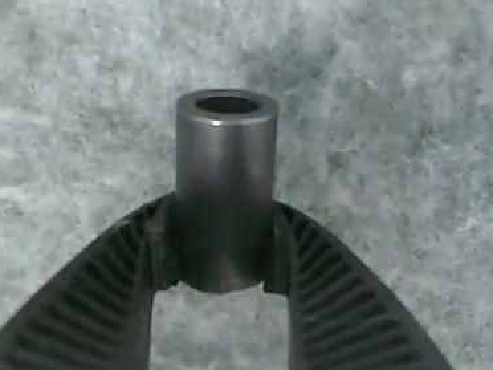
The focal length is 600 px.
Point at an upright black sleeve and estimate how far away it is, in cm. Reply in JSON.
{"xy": [225, 181], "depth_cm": 11.0}
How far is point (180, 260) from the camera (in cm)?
11.8
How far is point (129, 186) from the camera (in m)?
0.134
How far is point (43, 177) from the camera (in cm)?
13.1
